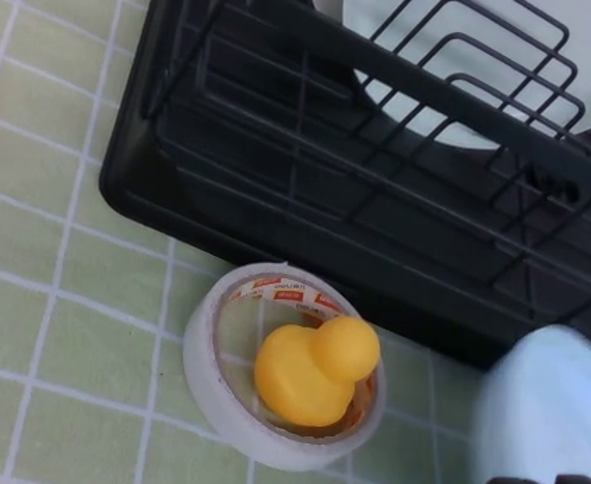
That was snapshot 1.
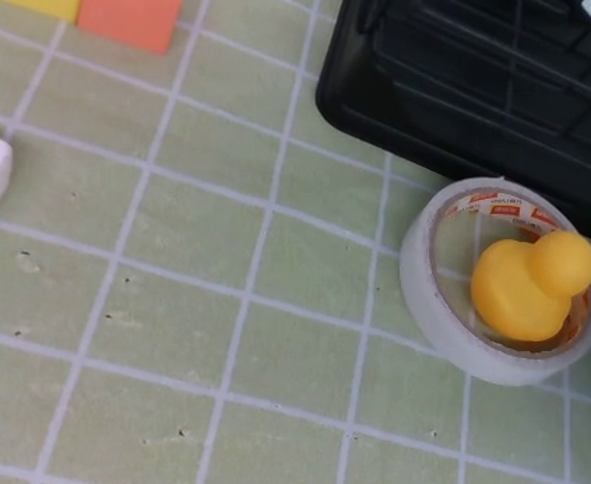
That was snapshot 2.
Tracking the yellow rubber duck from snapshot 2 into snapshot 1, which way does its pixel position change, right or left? left
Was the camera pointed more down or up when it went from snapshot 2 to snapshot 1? up
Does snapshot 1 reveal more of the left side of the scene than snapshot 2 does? no
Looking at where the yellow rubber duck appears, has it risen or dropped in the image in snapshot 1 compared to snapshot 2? dropped
